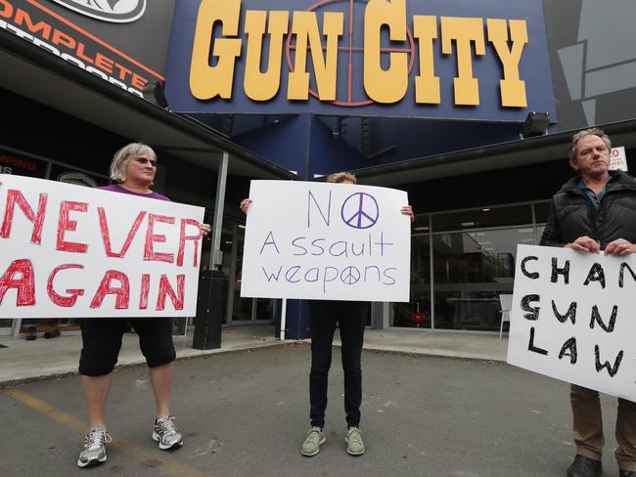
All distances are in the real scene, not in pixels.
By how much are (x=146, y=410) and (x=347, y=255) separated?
2.07 meters

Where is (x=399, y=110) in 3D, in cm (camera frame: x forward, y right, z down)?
(908, 193, -302)

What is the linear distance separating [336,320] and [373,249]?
1.71 feet

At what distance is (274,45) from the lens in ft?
30.7

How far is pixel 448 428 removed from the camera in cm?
279

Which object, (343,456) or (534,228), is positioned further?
(534,228)

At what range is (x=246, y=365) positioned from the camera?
195 inches

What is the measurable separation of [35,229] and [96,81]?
3697mm

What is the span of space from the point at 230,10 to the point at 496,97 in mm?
6904

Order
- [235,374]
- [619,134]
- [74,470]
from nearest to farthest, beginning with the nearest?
[74,470], [235,374], [619,134]

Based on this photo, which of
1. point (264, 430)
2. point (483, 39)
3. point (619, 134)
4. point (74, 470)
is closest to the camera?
point (74, 470)

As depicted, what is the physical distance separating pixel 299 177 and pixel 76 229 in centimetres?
597

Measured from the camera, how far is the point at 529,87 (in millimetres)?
9148

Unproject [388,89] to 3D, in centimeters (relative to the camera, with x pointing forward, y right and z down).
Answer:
(909, 168, -354)

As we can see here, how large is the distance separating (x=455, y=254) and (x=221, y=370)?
6547 millimetres

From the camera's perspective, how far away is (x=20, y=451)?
227 cm

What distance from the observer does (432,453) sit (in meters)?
2.37

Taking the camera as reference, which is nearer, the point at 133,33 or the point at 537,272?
the point at 537,272

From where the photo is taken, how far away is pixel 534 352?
2121 mm

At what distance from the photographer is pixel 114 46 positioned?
791cm

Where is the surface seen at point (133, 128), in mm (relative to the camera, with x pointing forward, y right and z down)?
(6391, -3072, -1833)

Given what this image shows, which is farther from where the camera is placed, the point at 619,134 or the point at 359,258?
the point at 619,134

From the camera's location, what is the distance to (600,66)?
932 cm
